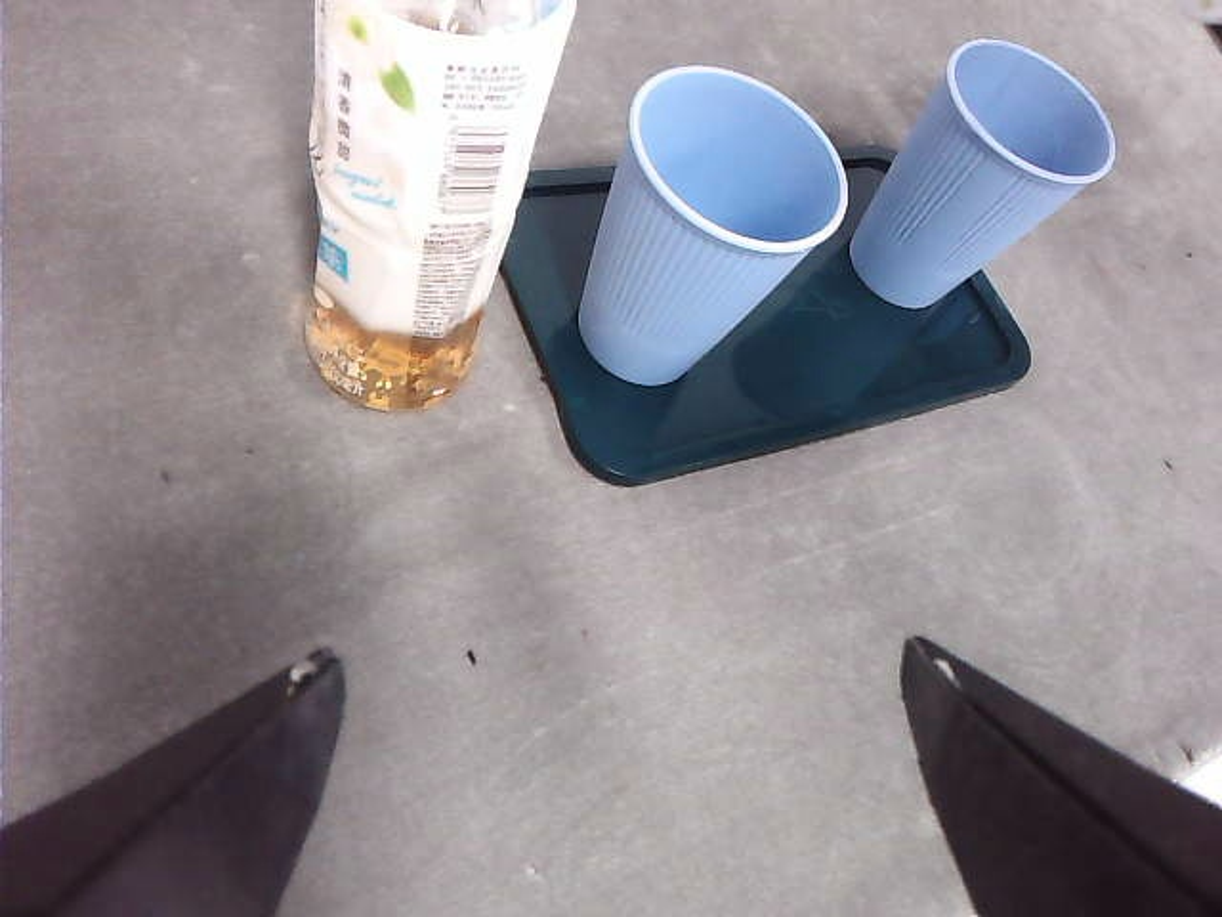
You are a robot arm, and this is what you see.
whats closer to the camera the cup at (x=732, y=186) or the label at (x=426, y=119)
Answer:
The label, by the look of it.
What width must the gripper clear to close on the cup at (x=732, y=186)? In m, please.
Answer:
My estimate is 0.075 m.
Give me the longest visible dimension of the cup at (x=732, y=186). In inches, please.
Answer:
Looks like 4.8 in.
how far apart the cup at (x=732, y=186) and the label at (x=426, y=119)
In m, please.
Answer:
Roughly 0.163 m.
